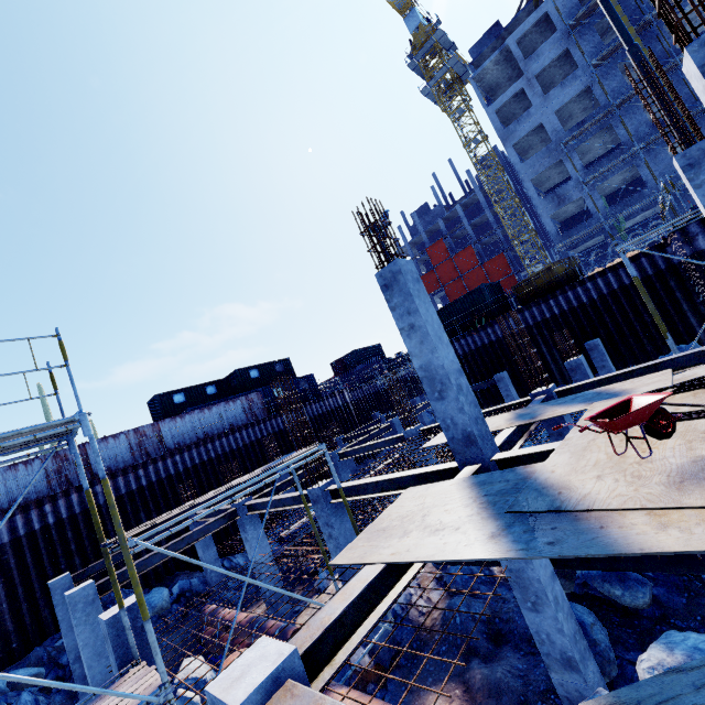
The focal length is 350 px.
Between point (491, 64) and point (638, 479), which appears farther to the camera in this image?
point (491, 64)

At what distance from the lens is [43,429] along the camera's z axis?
17.1 feet

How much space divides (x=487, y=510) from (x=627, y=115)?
38.6 metres

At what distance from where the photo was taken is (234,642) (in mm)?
11984

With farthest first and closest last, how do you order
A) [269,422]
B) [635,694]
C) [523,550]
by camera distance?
1. [269,422]
2. [523,550]
3. [635,694]

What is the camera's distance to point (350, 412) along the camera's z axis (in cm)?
3181

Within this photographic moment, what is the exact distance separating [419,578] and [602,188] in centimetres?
3882

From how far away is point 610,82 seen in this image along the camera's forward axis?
2917 centimetres

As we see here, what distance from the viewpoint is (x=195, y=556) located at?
65.1 feet

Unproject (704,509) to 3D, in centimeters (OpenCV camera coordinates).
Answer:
(287, 128, 288)

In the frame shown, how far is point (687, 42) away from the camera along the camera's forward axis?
409 cm

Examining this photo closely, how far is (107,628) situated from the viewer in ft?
19.4

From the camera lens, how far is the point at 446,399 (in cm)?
665

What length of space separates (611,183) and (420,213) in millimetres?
46476

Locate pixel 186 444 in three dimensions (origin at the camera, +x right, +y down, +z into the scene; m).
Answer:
(-11.26, 6.25, 23.94)

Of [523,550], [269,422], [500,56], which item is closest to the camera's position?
[523,550]

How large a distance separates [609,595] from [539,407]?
13.2 feet

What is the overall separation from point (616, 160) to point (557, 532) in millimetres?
37829

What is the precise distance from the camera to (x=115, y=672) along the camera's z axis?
6.07m

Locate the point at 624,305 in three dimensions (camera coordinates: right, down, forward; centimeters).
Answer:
(1426, -246, 1852)

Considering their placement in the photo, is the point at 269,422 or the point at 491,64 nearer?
the point at 269,422

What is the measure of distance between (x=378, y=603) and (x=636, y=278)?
1167 centimetres

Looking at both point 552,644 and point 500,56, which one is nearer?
point 552,644
